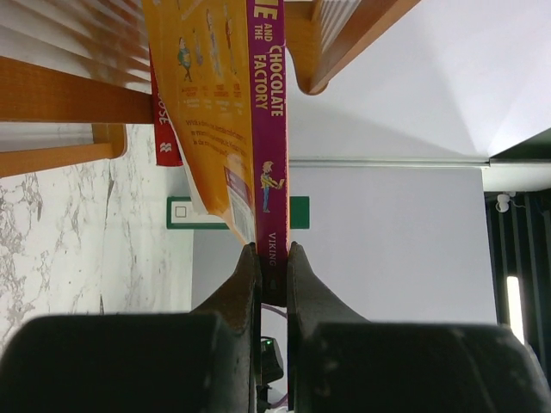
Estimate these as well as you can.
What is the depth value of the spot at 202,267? 1.02 metres
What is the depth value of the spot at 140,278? 0.60 metres
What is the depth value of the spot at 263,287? 0.09 metres
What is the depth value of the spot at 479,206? 1.08 metres
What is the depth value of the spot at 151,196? 0.65 metres
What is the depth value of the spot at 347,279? 1.05 metres
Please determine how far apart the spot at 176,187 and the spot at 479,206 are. 0.93 metres
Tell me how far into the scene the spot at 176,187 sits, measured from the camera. 0.82 metres
